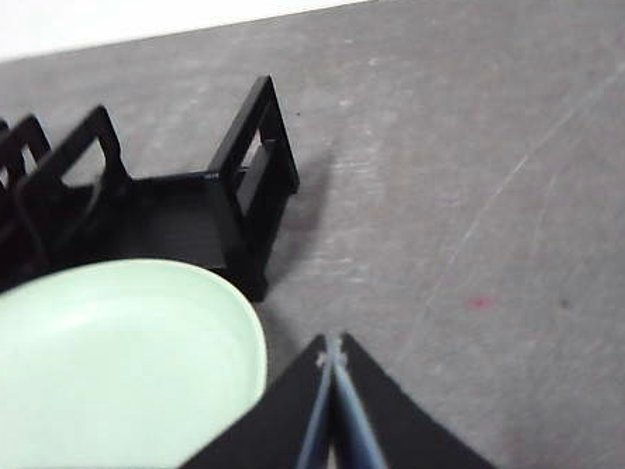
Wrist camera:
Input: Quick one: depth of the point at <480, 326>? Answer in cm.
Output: Approximately 28.5 cm
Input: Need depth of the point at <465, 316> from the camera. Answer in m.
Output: Approximately 0.292 m
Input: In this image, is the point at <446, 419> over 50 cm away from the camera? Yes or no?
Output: No
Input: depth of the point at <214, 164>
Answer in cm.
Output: Approximately 30.3 cm
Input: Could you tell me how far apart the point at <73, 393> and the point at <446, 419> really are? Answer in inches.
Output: Approximately 7.0 in
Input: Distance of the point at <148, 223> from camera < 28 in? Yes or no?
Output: Yes
